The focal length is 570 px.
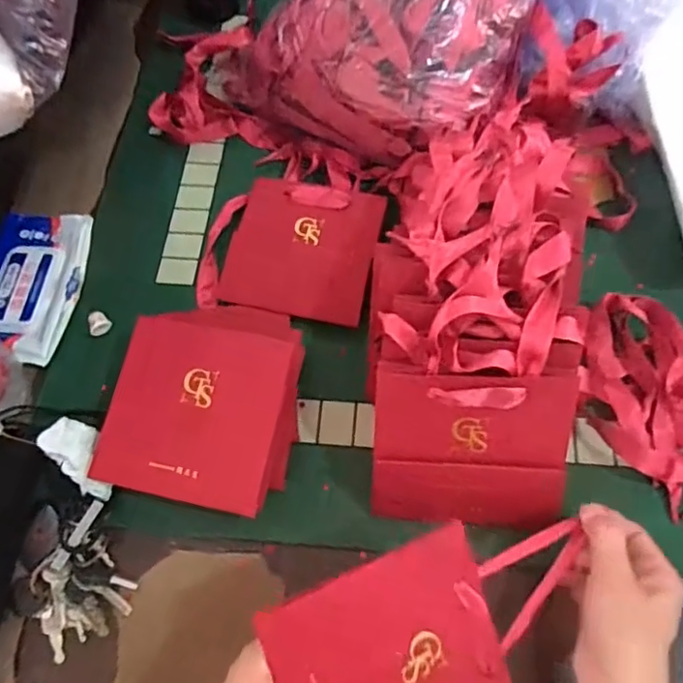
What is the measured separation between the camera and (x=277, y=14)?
1.928 feet

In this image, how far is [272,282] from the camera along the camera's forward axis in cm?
55.4

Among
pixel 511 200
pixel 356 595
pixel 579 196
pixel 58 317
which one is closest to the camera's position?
pixel 356 595

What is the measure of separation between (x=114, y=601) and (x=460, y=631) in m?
0.267

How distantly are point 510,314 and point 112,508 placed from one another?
0.351 metres

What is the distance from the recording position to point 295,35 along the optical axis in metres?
0.555

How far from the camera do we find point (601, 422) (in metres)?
0.478

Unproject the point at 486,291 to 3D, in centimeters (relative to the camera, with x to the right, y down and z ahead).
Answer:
(10.0, -3.5, 39.7)

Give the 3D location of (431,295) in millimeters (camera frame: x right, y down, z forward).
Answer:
(66, -34, 418)

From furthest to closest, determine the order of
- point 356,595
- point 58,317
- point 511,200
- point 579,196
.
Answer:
point 58,317 → point 579,196 → point 511,200 → point 356,595

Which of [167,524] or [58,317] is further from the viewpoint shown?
[58,317]

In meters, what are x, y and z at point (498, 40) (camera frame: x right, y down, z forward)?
(0.146, -0.280, 0.532)

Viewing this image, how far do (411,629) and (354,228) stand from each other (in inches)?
13.79

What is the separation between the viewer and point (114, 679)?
1.411ft

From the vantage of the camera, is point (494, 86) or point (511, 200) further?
point (494, 86)

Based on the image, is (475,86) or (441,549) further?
(475,86)

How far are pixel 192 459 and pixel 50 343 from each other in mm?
197

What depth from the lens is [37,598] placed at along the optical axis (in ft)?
1.442

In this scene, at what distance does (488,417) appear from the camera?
16.11 inches

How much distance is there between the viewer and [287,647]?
0.340 m

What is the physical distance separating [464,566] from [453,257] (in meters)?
0.210

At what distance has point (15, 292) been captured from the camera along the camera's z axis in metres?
0.542

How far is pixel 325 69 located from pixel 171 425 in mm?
351
